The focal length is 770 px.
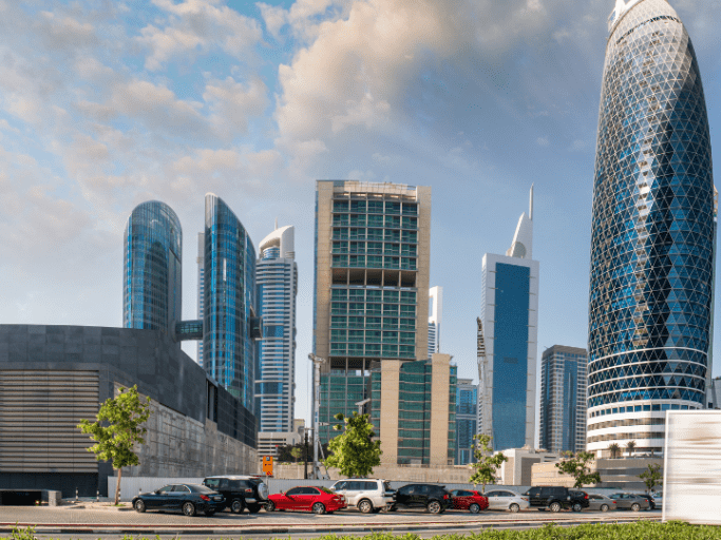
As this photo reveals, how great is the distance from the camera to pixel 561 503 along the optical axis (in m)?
51.9

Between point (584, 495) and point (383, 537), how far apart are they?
39.1 metres

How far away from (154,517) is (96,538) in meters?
9.35

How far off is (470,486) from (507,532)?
52250 millimetres

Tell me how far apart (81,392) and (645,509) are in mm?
39794

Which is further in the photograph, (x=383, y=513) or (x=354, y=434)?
(x=354, y=434)

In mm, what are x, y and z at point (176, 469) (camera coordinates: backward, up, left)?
(-67145, -17616, 16190)

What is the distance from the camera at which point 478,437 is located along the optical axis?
79.9 m

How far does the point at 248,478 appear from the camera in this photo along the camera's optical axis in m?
41.1

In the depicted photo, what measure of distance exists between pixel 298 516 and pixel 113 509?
9.21 meters

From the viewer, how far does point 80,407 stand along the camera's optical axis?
159 feet

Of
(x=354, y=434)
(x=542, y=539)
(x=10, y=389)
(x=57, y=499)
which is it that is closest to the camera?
(x=542, y=539)

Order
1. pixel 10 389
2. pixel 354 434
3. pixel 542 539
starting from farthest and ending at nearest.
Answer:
pixel 354 434 > pixel 10 389 > pixel 542 539

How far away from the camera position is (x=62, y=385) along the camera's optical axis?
4861 cm

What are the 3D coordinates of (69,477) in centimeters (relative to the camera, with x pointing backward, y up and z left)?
(-4800, -1310, 1841)

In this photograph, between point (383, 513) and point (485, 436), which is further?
point (485, 436)

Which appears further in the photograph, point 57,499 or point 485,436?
point 485,436

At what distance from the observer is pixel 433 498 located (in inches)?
1767

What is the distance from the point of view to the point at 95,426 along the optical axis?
43227 mm

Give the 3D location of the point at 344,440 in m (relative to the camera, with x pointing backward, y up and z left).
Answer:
(-72.98, -16.24, 1.53)

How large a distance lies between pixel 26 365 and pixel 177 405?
2461 centimetres

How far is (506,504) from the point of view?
50640mm

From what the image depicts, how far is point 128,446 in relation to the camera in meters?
43.3
